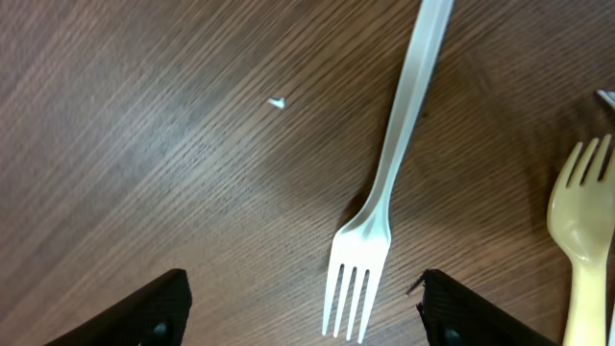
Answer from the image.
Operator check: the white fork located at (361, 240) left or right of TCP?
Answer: right
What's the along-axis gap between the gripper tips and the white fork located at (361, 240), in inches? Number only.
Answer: 1.9
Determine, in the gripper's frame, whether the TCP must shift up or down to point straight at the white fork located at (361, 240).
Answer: down
